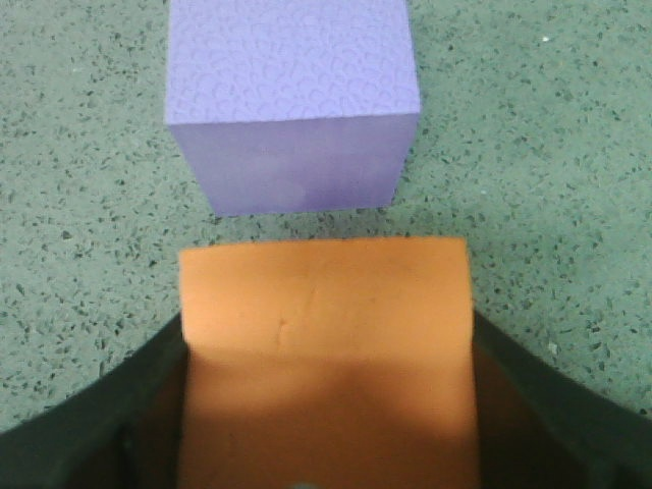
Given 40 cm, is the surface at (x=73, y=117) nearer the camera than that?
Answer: Yes.
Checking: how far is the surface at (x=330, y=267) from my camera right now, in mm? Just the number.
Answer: 99
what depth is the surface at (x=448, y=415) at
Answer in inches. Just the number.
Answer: 3.7
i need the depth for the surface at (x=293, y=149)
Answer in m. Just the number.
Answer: 0.128
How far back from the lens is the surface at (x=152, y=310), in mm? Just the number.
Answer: 159
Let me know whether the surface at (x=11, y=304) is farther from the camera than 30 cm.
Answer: No.
